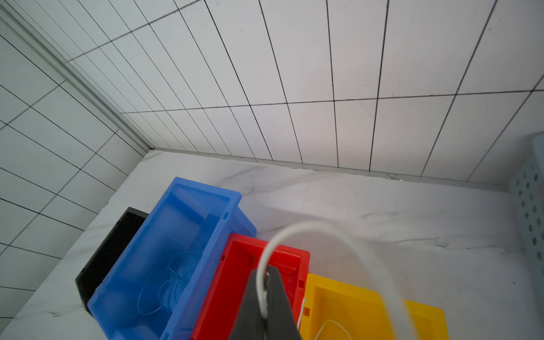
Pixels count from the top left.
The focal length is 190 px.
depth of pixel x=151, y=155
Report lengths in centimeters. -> Roughly 67.4 cm
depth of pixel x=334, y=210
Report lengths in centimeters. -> Roughly 32.9 cm
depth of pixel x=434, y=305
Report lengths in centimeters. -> Roughly 22.4 cm
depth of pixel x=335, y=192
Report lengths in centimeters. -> Roughly 34.8 cm
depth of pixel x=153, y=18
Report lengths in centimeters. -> Roughly 30.7 cm
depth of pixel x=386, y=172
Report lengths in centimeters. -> Roughly 35.1 cm
